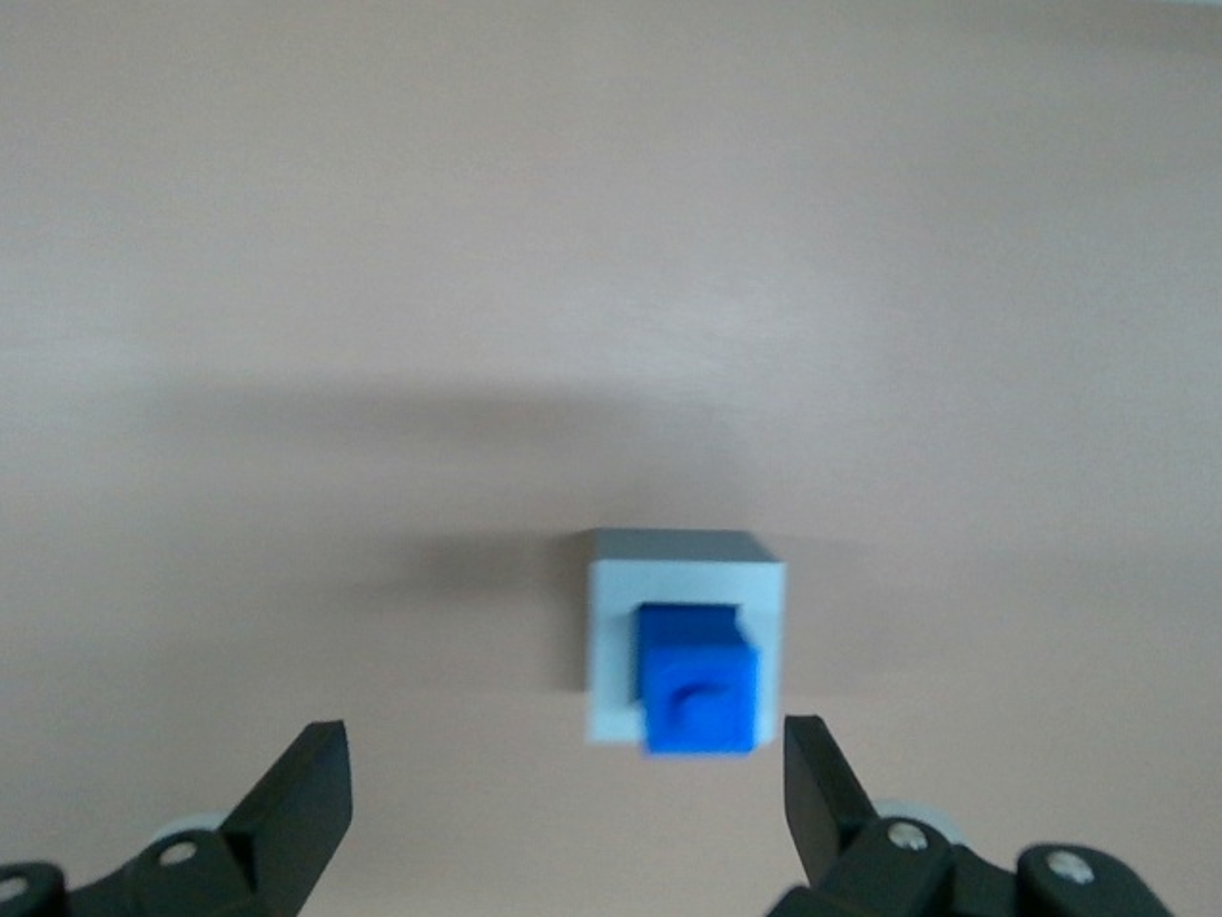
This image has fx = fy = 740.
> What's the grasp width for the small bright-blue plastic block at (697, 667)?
I'd put it at 4.7 cm.
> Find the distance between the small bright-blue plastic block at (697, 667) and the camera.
The camera is 29.7 cm from the small bright-blue plastic block at (697, 667).
